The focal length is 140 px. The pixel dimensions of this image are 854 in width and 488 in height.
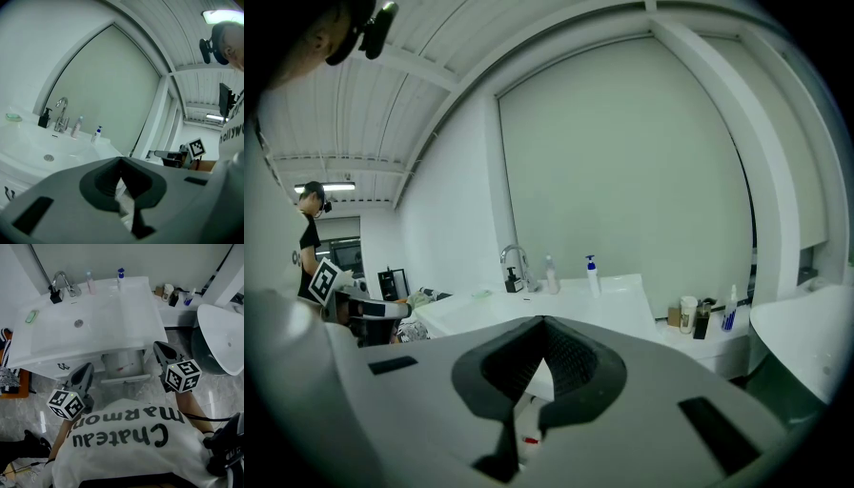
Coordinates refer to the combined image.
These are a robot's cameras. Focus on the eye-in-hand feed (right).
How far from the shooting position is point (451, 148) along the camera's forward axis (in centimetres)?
114.5

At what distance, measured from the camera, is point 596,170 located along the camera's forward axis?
0.744 m

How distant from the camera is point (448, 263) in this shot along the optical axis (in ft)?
4.185

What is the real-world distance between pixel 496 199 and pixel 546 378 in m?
0.998

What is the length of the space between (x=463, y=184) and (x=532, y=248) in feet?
2.620

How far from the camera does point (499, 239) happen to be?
36.53 inches

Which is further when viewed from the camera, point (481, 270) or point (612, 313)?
point (481, 270)

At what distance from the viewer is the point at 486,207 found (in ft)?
3.028

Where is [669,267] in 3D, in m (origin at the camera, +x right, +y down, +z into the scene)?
(0.655, 0.118, 0.629)

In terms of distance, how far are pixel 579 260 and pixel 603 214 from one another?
0.301 m

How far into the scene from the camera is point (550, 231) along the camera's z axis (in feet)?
3.026

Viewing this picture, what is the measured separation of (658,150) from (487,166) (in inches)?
42.43

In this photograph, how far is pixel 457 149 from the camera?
1088 mm

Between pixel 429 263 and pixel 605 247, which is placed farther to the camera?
pixel 429 263

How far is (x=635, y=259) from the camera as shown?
712 mm

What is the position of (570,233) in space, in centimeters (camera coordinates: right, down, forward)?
(14.6, -6.9, 86.2)

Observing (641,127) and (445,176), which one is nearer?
(641,127)
